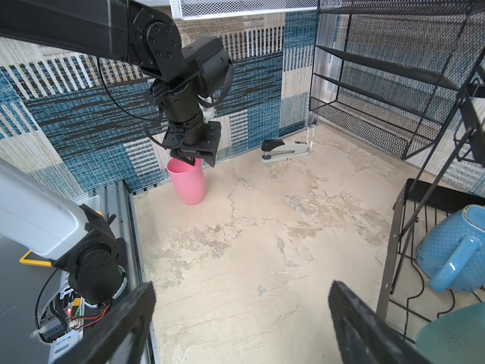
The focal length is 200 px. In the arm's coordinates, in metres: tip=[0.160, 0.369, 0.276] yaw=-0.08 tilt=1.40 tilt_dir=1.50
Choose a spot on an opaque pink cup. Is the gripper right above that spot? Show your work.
Opaque pink cup: at (188, 183)
Spot straight below the gripper: below the picture
Offset right in the picture: about -0.138 m
Offset up in the picture: about 0.332 m
Picture right, in the arm's axes = (cos(yaw), sin(yaw)) = (cos(-0.08), sin(-0.08)) = (0.997, -0.080)
Picture up, in the arm's axes = (-sin(yaw), cos(yaw)) = (0.080, 0.997)
Move = offset right * picture right + offset up * picture up = -0.138 * (0.997, -0.080) + 0.332 * (0.080, 0.997) = (-0.111, 0.342) m
Goal = tip + move = (0.160, 0.369) + (-0.111, 0.342) = (0.049, 0.711) m
Length of the move = sqrt((-0.111)^2 + 0.342^2) = 0.360 m
Lined up (within 0.02 m)? 0.360 >= 0.02, so no
